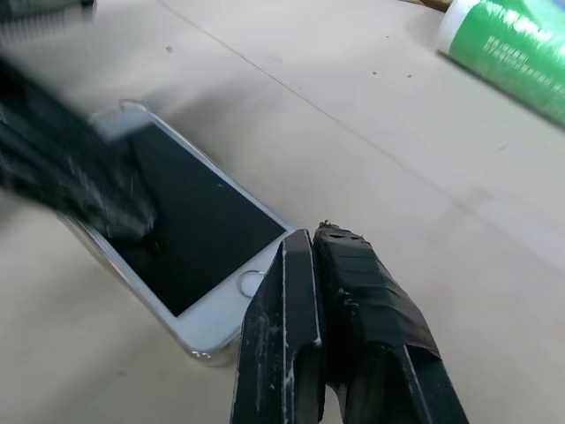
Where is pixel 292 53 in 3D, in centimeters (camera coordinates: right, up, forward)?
(1.0, 10.3, 22.6)

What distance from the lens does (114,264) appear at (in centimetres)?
11.9

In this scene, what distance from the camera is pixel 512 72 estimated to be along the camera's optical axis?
0.208m

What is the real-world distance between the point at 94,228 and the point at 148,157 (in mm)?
41

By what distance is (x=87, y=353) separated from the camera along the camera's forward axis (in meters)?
0.106

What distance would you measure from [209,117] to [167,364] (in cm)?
11.5

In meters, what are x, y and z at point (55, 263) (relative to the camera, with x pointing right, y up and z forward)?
(-0.076, -0.018, 0.118)

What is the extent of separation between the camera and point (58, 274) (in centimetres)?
11.7

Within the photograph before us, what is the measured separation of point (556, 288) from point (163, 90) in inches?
8.00

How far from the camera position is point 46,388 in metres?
0.101

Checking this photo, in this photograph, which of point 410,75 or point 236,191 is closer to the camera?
point 236,191

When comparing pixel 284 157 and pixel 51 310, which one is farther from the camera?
pixel 284 157

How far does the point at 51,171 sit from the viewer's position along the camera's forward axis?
0.096 metres

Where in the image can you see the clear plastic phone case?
(124, 105)

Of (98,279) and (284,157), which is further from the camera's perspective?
(284,157)

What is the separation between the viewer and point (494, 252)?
0.150 metres

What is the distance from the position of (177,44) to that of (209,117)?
0.245 feet

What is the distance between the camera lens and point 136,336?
111mm
